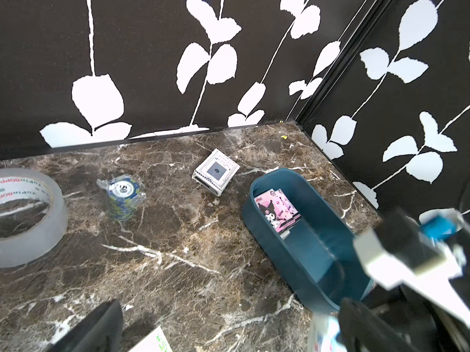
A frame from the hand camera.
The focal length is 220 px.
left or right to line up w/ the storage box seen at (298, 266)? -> Right.
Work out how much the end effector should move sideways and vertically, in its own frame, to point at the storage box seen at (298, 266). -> Right by 9.6 cm, down by 15.8 cm.
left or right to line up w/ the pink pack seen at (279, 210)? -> Right.
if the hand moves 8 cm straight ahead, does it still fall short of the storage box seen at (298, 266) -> Yes.
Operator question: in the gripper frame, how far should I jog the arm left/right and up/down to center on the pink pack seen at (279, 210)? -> Right by 7.9 cm, down by 11.7 cm.
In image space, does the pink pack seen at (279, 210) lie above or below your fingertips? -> Above.
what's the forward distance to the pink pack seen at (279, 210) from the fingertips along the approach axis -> 26.3 cm.
